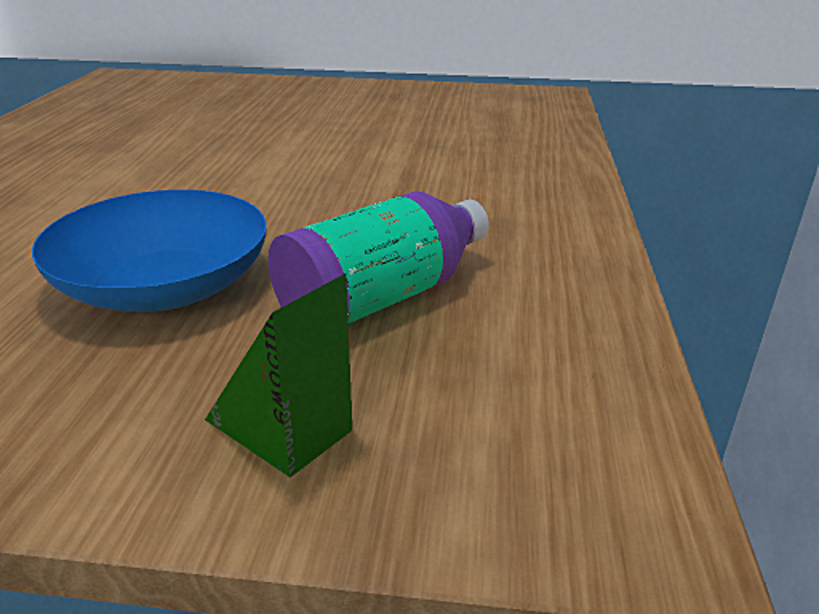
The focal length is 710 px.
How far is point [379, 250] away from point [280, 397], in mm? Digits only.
139
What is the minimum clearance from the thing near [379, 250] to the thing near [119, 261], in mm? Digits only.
14
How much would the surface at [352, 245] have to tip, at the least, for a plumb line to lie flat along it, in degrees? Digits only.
54
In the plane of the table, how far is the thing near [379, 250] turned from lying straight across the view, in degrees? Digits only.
41
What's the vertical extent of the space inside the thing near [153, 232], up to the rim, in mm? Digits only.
35
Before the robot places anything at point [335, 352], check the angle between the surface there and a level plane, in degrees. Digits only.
90
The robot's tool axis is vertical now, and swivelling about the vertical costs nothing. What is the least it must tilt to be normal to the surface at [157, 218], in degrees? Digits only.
49
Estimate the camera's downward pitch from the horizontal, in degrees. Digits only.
32
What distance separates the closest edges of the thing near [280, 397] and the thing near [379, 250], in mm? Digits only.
41
